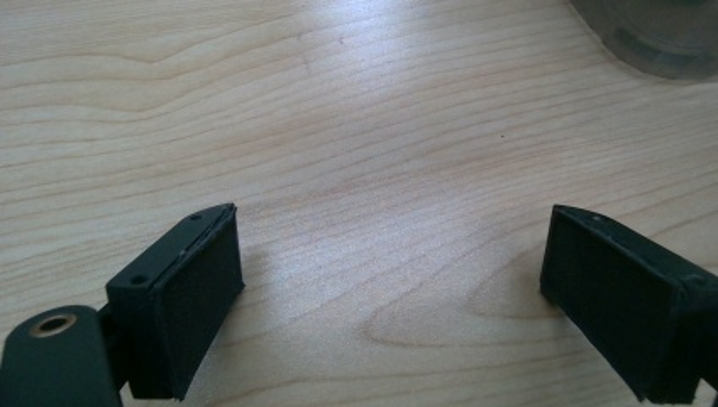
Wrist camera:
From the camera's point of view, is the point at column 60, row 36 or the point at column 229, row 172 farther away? the point at column 60, row 36
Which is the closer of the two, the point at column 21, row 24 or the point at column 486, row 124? the point at column 486, row 124
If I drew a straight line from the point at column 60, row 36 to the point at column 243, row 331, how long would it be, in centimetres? 14.6 centimeters
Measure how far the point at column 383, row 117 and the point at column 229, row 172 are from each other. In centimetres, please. 5.5 centimeters
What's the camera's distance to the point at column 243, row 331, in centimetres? 9.4 centimeters
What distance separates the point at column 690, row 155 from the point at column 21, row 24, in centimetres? 25.7 centimeters
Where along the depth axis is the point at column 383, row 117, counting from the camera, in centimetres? 12.7 centimeters
